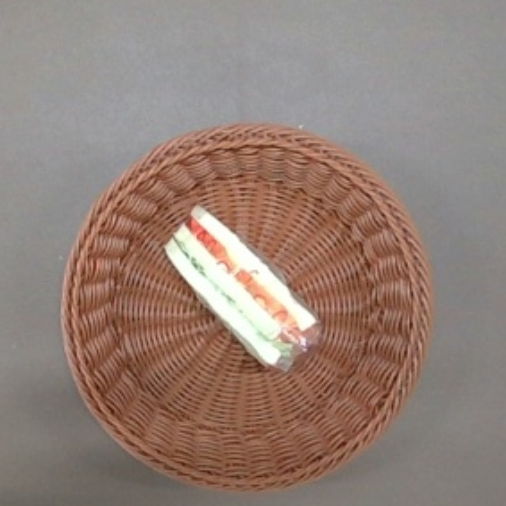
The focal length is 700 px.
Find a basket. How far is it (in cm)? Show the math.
Location: (167, 379)
Opposite edges: (63, 307), (430, 307)
Size in the image = 430 - 63 = 367 px
Real size: about 28.9 cm
Depth = focal length * real size / size in the image = 700 * 28.9 / 367 = 55.1 cm
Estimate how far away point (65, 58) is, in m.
0.565
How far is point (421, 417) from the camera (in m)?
0.619
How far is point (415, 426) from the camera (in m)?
0.621
